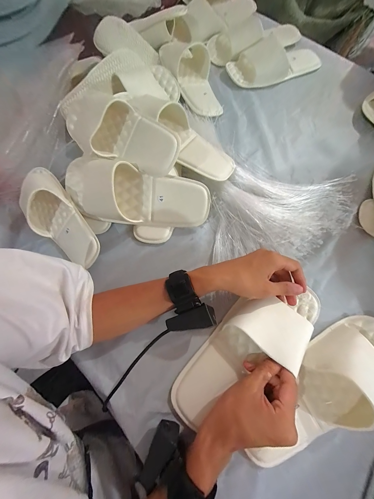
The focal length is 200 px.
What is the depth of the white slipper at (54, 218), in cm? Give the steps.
Edge pixels: (26, 176), (88, 268)
Physical span across the view ≈ 20.4 cm
Apparent span = √((88 − 26)² + (268 − 176)²) = 111 px
Distance = focal length × physical span / apparent span = 200 × 20.4 / 111 = 36.8 cm
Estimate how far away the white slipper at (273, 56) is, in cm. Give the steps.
Edge pixels: (230, 78), (311, 50)
Physical span across the view ≈ 22.1 cm
Apparent span = √((311 − 230)² + (78 − 50)²) = 86 px
Distance = focal length × physical span / apparent span = 200 × 22.1 / 86 = 51.4 cm
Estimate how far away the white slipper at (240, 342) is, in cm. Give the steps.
Edge pixels: (171, 389), (320, 309)
Physical span across the view ≈ 26.2 cm
Apparent span = √((320 − 171)² + (389 − 309)²) = 169 px
Distance = focal length × physical span / apparent span = 200 × 26.2 / 169 = 31.0 cm
